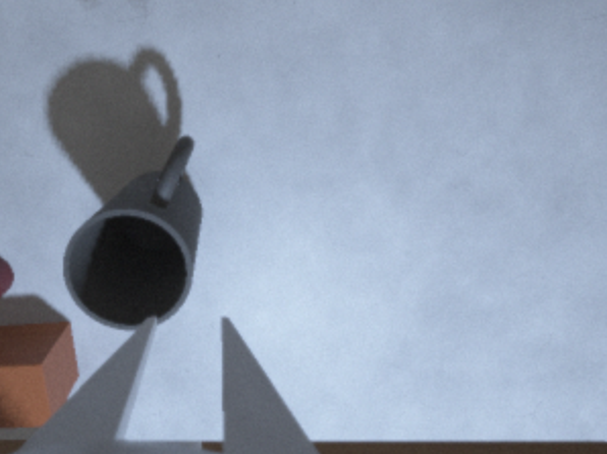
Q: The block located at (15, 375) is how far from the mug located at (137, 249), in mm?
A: 117 mm.
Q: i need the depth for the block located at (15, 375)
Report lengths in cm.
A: 24.6 cm.
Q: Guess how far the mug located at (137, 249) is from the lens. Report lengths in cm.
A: 27.9 cm.
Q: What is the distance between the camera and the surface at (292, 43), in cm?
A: 26.9 cm.
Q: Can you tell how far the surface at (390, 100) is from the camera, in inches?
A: 11.7 in.
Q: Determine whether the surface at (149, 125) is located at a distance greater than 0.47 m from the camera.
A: No.
